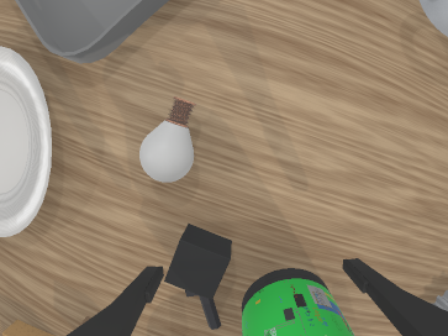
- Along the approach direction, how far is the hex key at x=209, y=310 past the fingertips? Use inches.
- 1.1 inches.
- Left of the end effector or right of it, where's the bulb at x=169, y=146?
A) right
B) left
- B
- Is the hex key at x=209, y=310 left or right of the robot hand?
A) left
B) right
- A
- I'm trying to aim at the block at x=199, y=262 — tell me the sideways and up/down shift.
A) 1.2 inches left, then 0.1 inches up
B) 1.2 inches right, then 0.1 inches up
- A
